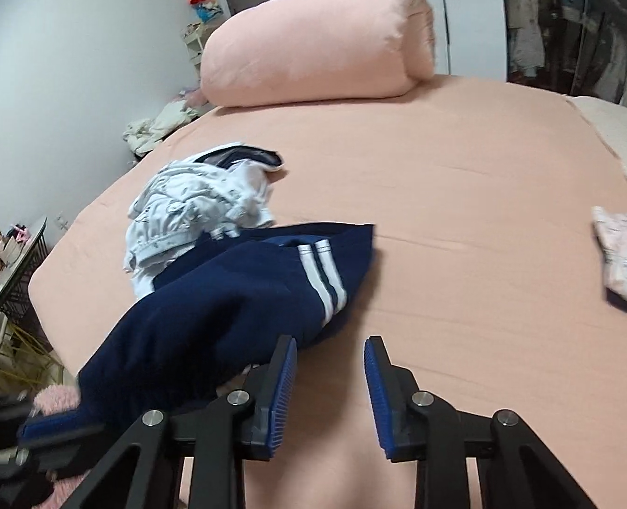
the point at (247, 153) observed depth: 0.472 meters
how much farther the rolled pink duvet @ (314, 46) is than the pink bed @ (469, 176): 0.246 meters
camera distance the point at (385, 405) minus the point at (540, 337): -0.126 meters
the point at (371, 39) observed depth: 0.581 meters
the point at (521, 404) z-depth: 0.172 meters
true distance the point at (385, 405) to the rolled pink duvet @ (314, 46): 0.852 meters
